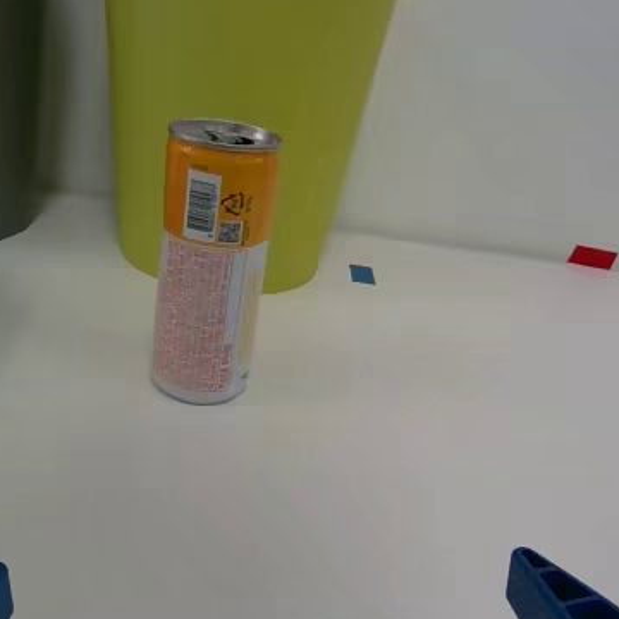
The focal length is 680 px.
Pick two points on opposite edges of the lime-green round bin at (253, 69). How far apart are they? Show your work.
Physical span ≈ 16.8 cm
Opposite edges: (109, 75), (363, 113)
Apparent span = √((363 − 109)² + (113 − 75)²) = 257 px
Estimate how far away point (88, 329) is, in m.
0.408
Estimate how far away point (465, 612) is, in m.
0.261
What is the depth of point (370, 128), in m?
0.584
